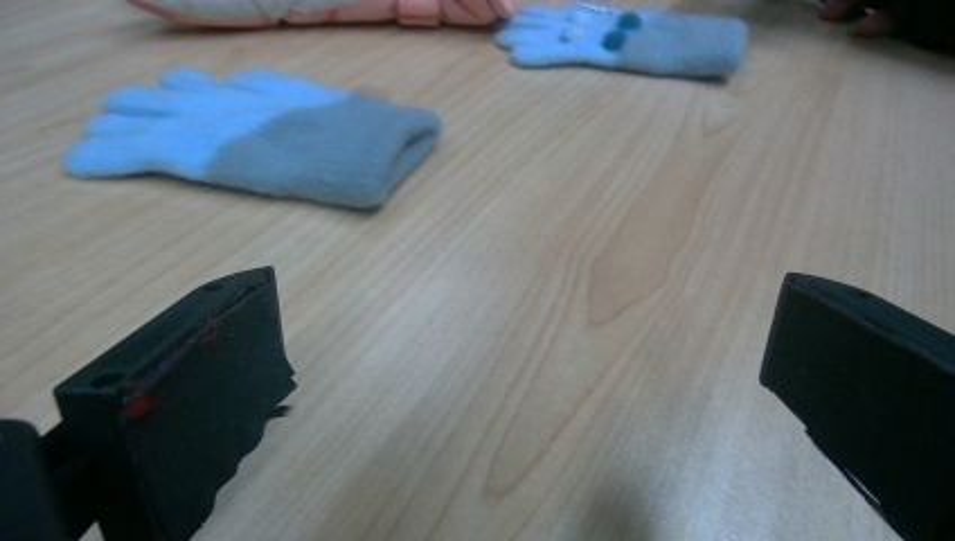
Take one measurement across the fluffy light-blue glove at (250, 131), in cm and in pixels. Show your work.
Physical span ≈ 13.2 cm
Edges: (100, 115), (429, 151)
Span in the image = √((429 - 100)² + (151 - 115)²) = 331 px
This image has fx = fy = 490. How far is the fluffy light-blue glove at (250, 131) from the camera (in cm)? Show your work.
Depth = focal length · physical span / span in the image = 490 · 13.2 / 331 = 19.5 cm
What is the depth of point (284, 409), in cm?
12.4
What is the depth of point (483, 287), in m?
0.155
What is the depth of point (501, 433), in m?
0.123
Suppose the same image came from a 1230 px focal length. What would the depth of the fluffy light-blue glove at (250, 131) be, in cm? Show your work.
Depth = focal length · physical span / span in the image = 1230 · 13.2 / 331 = 49.1 cm
